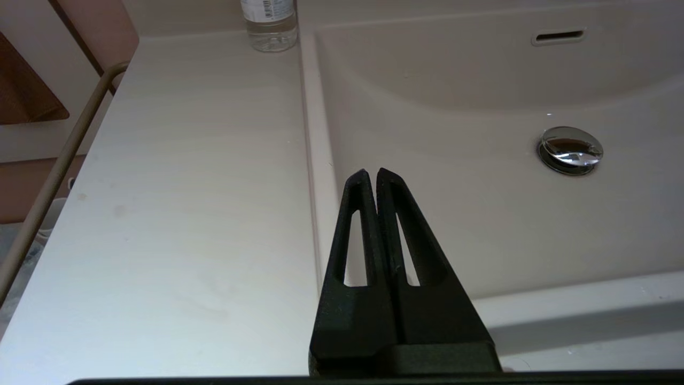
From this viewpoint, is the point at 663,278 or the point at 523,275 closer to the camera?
the point at 663,278

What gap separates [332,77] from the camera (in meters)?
0.38

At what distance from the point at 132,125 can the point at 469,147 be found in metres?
0.40

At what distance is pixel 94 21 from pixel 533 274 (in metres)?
0.64

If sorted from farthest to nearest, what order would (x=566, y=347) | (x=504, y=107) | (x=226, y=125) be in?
(x=504, y=107)
(x=226, y=125)
(x=566, y=347)

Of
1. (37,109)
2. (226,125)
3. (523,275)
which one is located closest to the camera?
(523,275)

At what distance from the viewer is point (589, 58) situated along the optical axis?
1.414 ft

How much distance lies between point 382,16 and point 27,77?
1.784 ft

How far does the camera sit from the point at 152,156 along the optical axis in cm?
35.8

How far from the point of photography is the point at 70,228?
0.31 metres

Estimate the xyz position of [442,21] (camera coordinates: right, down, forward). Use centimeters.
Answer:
(11.3, -20.0, 38.9)

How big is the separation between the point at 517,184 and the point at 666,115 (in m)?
0.23

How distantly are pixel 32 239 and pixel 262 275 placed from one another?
1.011 feet

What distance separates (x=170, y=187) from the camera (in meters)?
0.33

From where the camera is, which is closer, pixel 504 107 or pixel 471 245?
pixel 471 245

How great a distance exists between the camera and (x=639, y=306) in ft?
0.68

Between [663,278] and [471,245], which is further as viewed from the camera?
[471,245]

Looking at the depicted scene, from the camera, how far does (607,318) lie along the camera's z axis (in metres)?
0.22

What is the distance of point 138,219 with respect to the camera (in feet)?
1.03

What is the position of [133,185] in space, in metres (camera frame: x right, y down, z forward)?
(-0.205, -0.012, 0.338)

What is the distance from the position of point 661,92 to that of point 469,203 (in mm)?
323

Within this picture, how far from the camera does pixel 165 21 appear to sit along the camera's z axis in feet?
1.56

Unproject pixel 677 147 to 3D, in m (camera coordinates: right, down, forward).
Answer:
(0.396, -0.060, 0.406)
